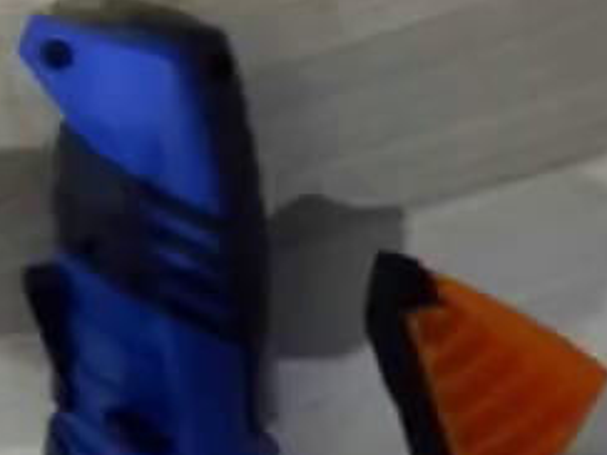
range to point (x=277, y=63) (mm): 218
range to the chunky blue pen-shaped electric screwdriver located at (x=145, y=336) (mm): 194
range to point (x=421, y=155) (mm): 233
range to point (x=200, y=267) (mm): 192
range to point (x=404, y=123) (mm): 229
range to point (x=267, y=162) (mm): 226
